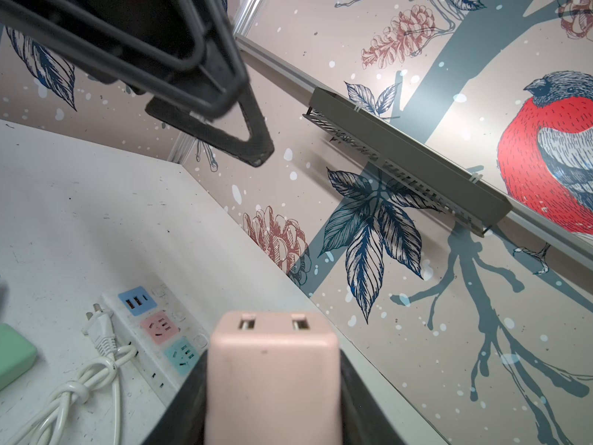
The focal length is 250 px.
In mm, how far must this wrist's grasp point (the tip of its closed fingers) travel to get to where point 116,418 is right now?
223

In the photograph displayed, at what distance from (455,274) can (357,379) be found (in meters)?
0.597

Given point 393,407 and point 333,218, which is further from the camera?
point 333,218

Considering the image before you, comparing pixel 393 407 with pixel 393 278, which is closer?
pixel 393 407

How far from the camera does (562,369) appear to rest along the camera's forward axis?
0.511 meters

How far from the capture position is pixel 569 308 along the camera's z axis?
0.508 metres

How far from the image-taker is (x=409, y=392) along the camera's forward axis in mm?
603

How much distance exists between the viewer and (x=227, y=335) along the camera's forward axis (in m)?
0.074

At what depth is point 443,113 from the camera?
23.25 inches

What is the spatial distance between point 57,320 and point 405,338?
0.642 meters

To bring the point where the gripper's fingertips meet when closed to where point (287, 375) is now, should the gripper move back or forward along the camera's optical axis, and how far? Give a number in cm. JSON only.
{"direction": "back", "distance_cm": 2.2}

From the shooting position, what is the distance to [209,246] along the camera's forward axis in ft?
1.767

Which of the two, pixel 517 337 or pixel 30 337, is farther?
pixel 517 337

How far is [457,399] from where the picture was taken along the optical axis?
0.571 m

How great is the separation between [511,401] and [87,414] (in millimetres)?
709

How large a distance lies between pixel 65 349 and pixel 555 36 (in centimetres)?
90.0

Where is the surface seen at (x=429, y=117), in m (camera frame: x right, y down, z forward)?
(0.300, -0.226, 0.601)

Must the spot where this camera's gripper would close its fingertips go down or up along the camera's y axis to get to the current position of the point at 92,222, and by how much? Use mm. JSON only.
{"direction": "up", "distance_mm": 49}

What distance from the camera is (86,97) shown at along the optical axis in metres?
0.567

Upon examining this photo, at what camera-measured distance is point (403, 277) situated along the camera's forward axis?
61.6 cm

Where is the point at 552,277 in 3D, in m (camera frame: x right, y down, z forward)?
(0.476, 0.097, 0.519)

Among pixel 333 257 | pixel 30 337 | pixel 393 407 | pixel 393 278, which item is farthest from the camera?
pixel 333 257

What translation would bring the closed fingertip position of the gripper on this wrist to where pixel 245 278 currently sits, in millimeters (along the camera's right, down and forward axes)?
(-102, 64, 440)

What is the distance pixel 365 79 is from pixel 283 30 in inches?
11.59

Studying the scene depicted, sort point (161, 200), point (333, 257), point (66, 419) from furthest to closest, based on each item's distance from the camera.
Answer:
point (333, 257), point (161, 200), point (66, 419)

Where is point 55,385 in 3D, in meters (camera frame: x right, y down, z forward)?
(-0.215, 0.137, 0.205)

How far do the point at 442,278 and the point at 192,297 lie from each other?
0.526m
